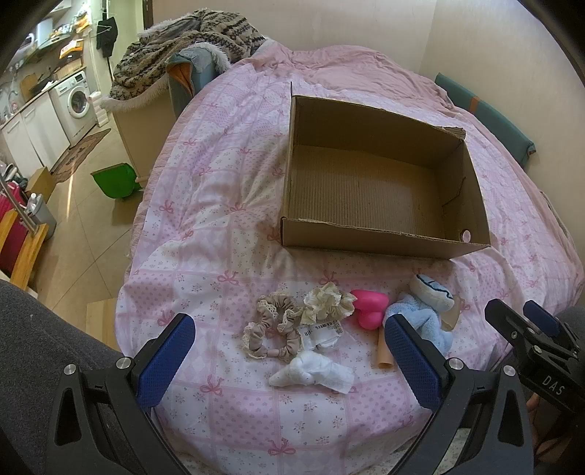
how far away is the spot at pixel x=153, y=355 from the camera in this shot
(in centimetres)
7.0

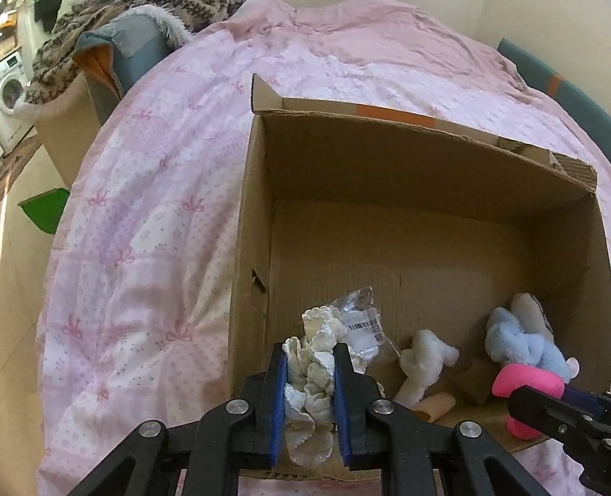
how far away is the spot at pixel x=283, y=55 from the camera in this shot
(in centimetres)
55.0

